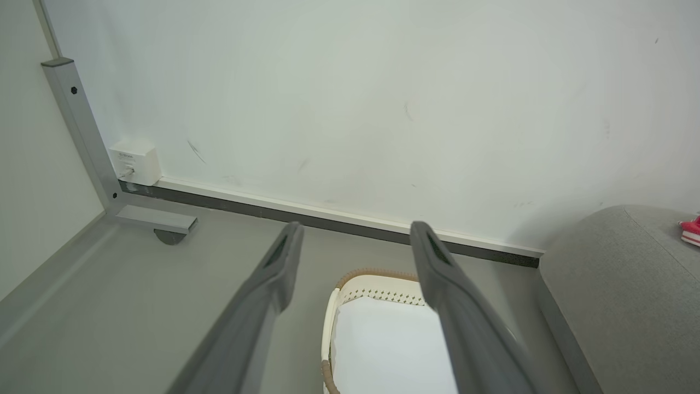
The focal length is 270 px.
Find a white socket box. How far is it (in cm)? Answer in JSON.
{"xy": [135, 161], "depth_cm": 62.7}
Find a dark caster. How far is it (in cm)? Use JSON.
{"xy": [169, 237], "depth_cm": 62.0}
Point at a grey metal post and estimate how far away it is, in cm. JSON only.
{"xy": [76, 120], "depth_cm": 44.6}
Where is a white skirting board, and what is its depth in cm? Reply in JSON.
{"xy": [328, 213], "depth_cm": 73.1}
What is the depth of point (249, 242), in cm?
68.7
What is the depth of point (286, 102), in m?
0.568
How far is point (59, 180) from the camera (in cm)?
45.5
